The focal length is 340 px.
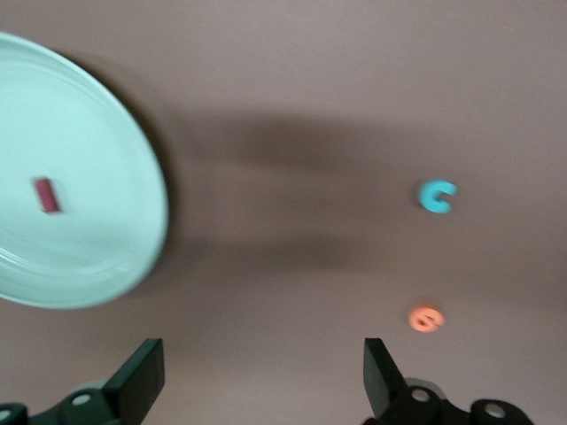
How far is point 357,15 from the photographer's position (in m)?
0.214

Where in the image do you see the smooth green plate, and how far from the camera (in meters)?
[134, 178], 0.249 meters

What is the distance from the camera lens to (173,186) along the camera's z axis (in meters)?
0.260

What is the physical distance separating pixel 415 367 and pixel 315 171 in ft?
0.720

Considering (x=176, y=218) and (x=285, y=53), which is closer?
(x=285, y=53)

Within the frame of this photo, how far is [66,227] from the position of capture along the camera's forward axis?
26.8cm

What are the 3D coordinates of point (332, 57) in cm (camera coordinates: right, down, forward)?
(3.0, -10.4, 22.4)

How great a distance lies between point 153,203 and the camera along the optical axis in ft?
0.807

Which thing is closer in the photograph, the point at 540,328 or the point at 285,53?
the point at 285,53

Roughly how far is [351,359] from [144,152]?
25.8 cm

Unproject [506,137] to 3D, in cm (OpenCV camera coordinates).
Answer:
(15.6, -5.6, 24.2)

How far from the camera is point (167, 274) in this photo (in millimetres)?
291

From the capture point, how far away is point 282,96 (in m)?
0.233

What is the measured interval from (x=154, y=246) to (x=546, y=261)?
312 millimetres

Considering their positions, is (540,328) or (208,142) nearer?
(208,142)

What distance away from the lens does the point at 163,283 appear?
0.968 ft

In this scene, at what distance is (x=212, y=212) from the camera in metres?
0.268

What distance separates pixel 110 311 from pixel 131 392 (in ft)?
0.712
